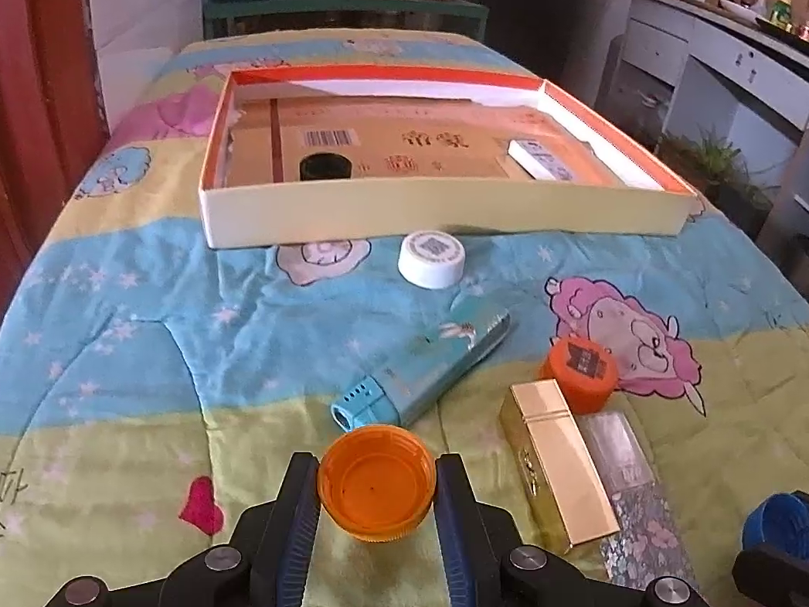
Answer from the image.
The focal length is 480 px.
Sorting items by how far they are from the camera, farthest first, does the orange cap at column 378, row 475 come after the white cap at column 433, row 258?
Yes
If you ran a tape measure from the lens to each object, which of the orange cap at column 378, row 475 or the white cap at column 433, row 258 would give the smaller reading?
The orange cap
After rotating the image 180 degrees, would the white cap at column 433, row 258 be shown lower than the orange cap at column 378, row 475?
Yes
